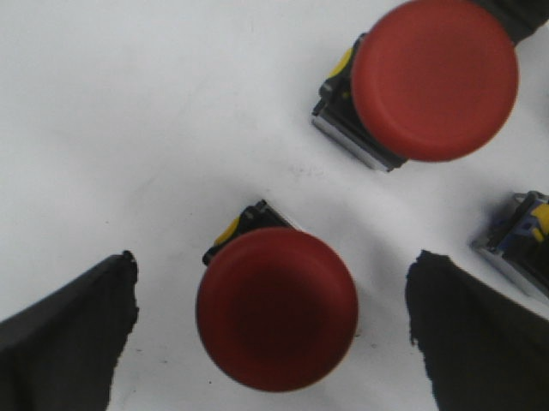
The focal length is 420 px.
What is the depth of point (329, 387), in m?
0.176
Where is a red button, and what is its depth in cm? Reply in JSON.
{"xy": [435, 73], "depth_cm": 9.8}
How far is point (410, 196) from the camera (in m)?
0.175
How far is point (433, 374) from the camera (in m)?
0.105
